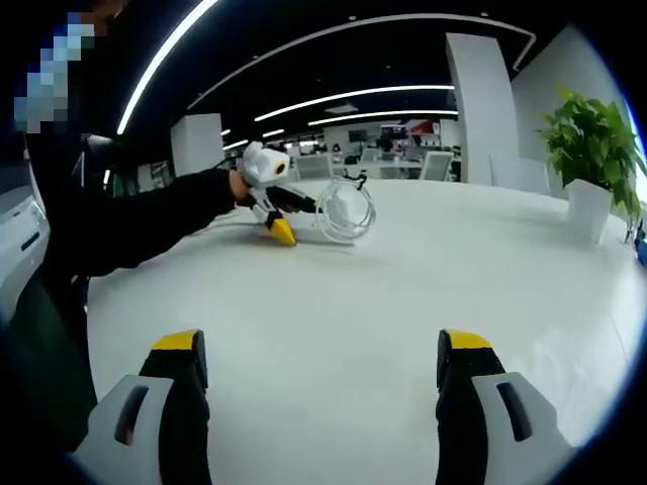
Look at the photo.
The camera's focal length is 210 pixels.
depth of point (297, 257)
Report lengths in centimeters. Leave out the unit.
30.8
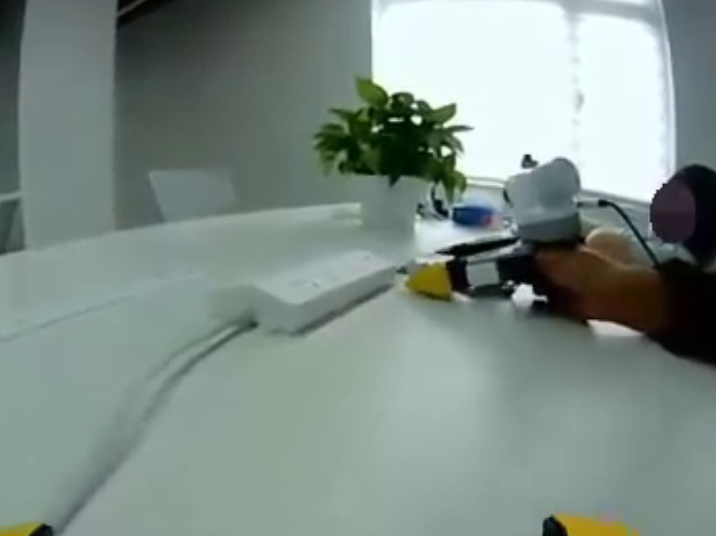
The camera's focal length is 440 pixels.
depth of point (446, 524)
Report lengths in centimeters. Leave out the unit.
13.6
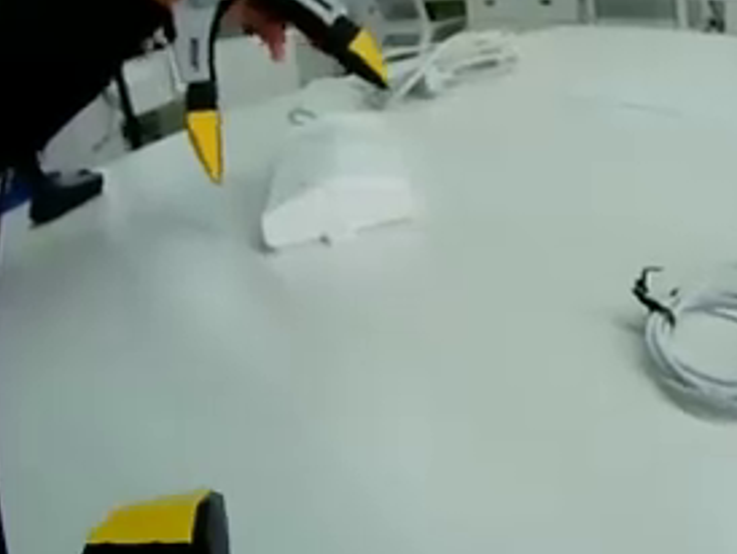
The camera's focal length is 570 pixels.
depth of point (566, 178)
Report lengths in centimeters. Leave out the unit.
35.8
